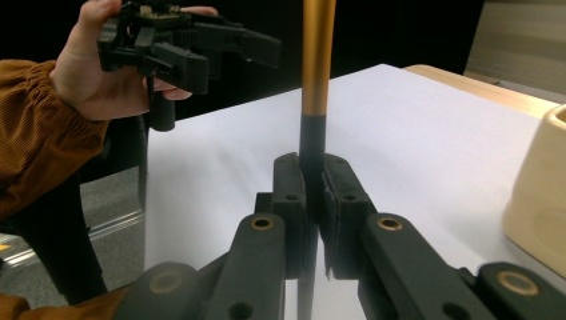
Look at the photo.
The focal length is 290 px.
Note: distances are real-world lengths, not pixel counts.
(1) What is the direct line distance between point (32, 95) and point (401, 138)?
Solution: ~0.406 m
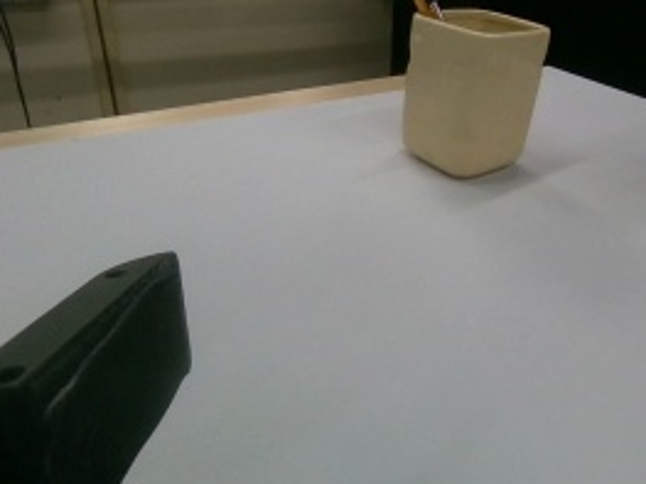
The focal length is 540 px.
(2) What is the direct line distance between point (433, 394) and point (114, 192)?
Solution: ~0.255 m
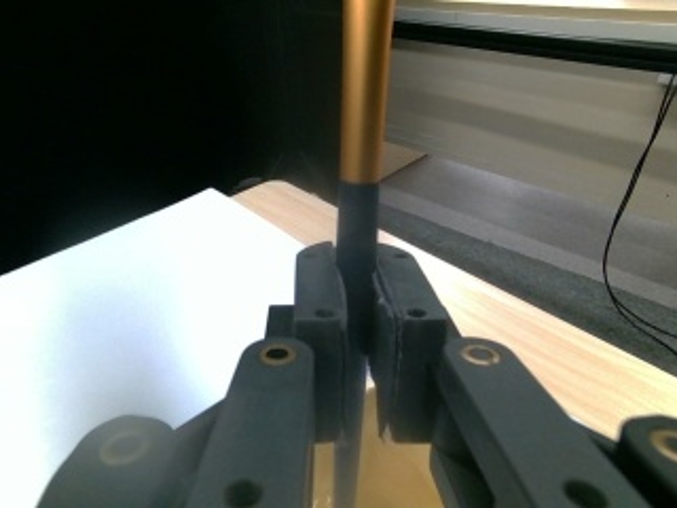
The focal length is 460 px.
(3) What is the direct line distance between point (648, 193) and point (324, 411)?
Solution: ~1.376 m
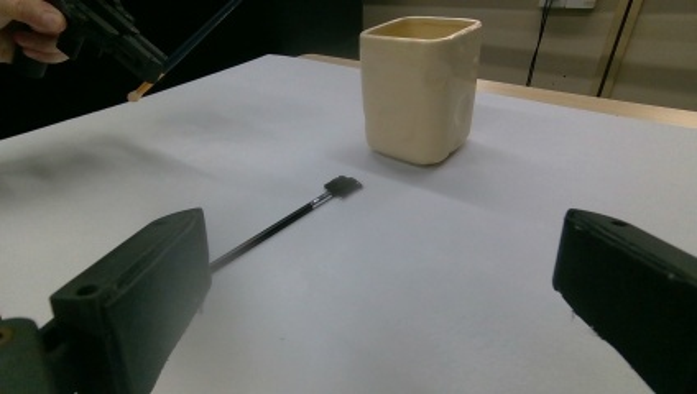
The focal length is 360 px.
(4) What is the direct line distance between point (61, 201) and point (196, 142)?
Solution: ~0.139 m
